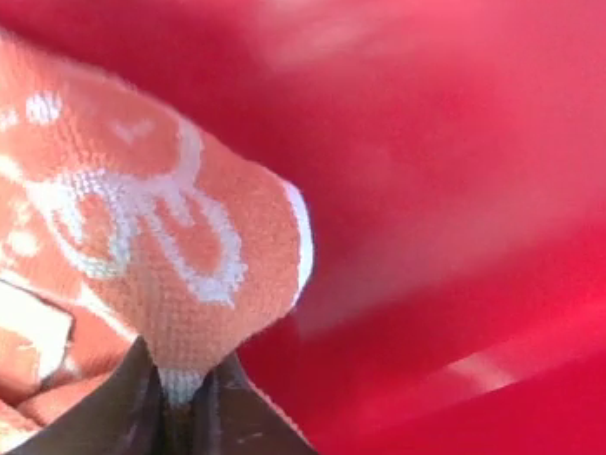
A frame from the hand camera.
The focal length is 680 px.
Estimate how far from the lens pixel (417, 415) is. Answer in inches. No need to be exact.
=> Roughly 9 inches.
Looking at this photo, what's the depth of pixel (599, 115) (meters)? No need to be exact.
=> Its depth is about 0.21 meters.
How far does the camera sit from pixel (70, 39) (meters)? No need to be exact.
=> Around 0.18 meters.
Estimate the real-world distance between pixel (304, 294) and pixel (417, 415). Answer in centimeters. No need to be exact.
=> Around 6 centimeters.
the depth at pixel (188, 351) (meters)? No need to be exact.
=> The depth is 0.11 meters.
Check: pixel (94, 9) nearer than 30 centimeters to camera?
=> yes
